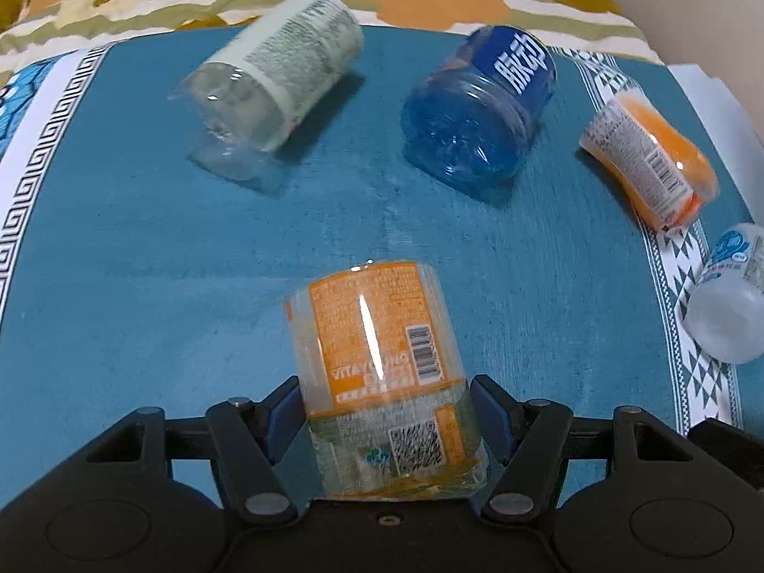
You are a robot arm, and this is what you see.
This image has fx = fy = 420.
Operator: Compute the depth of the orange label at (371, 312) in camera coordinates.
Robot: About 4.7 in
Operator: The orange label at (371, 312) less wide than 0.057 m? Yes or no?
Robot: Yes
